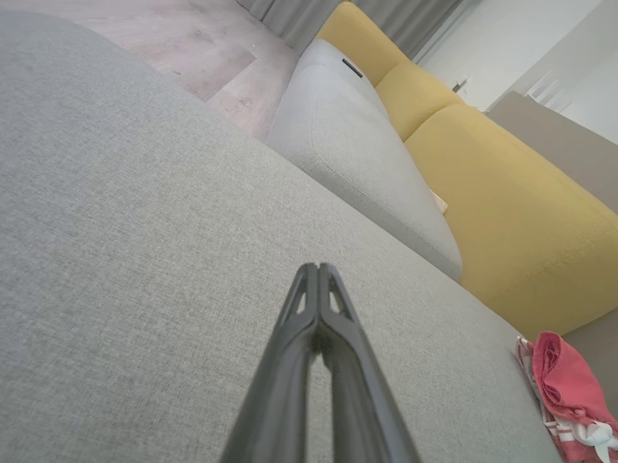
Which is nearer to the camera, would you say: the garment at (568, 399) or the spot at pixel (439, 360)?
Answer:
The spot at pixel (439, 360).
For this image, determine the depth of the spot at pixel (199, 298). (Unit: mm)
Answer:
190 mm.
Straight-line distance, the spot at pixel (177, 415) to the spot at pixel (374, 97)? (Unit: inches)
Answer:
74.0 in.
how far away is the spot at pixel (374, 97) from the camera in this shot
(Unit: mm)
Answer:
1774 mm.
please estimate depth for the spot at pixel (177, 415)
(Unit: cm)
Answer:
14.4 cm.
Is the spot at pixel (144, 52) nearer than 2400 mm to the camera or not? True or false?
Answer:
True.
